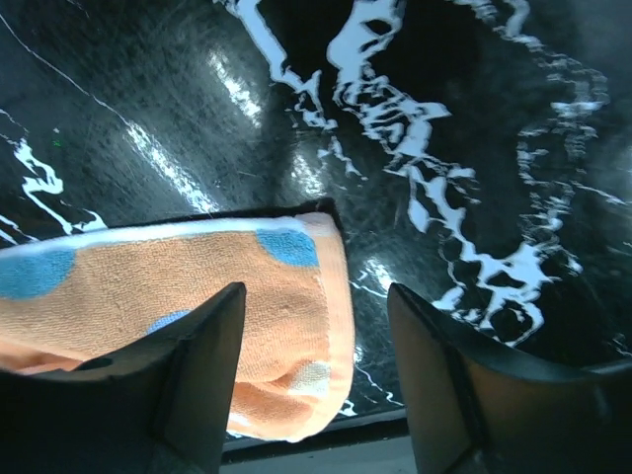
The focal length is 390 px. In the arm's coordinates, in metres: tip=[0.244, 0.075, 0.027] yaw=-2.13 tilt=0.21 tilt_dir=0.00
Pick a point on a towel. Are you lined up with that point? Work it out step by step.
Towel: pixel (82, 295)
Spot straight below the gripper: (320, 259)
Offset right in the image ~ -0.108 m
Offset up in the image ~ -0.020 m
Image right, in the arm's axes = (cos(yaw), sin(yaw)) = (cos(-2.13), sin(-2.13)) = (-0.531, -0.848)
Image up, in the arm's axes = (-sin(yaw), cos(yaw)) = (0.848, -0.531)
Move = offset right * image right + offset up * image up = -0.108 * (-0.531, -0.848) + (-0.020) * (0.848, -0.531) = (0.040, 0.102) m
Goal = tip + move = (0.244, 0.075) + (0.040, 0.102) = (0.284, 0.177) m
Length of the move = sqrt(0.040**2 + 0.102**2) = 0.110 m
Lined up (within 0.02 m)? 0.110 >= 0.02, so no
